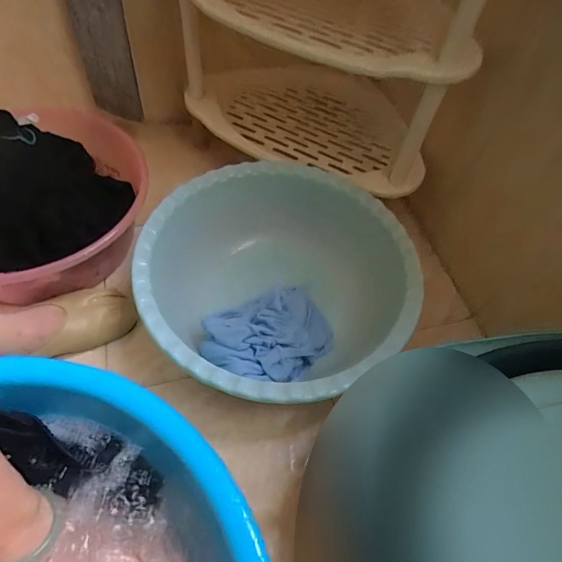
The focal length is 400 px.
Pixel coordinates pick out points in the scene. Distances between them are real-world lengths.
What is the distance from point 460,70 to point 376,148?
9.29 inches

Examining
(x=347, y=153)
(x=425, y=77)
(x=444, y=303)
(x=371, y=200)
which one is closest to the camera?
(x=425, y=77)

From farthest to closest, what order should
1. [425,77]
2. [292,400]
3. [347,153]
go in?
[347,153] > [425,77] > [292,400]

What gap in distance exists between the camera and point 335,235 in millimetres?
651

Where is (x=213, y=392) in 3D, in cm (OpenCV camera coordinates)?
(-9.4, 15.5, 55.2)

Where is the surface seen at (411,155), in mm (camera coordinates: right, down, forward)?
(206, -198, 626)

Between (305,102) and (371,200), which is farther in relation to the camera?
(305,102)

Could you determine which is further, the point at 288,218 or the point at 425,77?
the point at 288,218

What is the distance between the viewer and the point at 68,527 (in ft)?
1.15

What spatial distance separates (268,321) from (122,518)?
0.26m

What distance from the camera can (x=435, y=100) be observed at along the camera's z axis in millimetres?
525

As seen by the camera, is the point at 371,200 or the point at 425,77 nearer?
the point at 425,77

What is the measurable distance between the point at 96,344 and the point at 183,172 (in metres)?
0.43

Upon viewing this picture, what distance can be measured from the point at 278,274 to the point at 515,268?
362mm

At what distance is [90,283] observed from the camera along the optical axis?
0.61m

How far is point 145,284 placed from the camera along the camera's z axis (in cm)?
49.2

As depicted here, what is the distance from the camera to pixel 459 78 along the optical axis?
1.669 ft

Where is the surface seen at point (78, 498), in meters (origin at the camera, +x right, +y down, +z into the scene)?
(-0.189, 0.203, 0.371)

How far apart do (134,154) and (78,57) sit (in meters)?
0.24

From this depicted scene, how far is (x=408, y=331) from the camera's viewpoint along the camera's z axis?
1.549 ft

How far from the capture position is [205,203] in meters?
0.63

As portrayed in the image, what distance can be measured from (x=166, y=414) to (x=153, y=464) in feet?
0.28

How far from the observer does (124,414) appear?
36.6 centimetres
